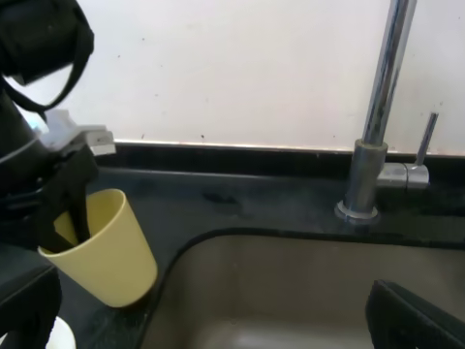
Question: Sideways adjustment for the yellow cup at (104, 246)?
Answer: 0.085 metres to the left.

Question: The yellow cup at (104, 246): still ahead of the fingertips after they advance 0.07 metres in the direction they face?
Answer: Yes.

